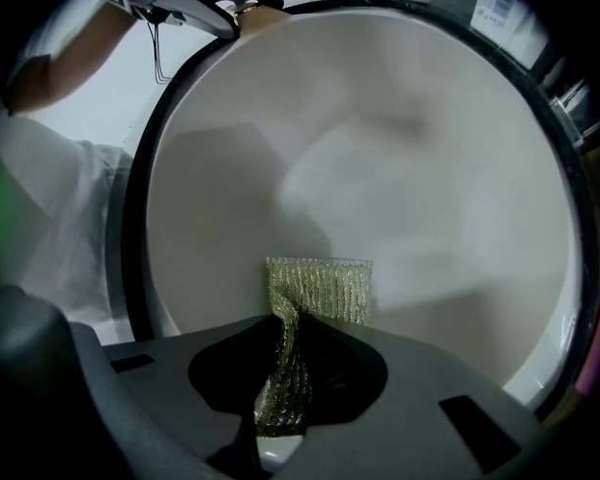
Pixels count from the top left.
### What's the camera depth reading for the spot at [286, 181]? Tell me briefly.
0.143 metres or so.

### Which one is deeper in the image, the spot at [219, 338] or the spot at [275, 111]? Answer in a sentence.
The spot at [275, 111] is further.

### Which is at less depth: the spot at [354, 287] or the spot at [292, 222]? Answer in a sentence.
The nearer one is the spot at [354, 287].

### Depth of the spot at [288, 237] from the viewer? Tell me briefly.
0.139 metres, roughly.

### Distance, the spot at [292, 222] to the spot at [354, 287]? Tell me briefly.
0.082 metres or so.

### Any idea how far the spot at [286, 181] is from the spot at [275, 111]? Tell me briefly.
0.070 metres or so.

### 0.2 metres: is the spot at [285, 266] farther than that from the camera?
no

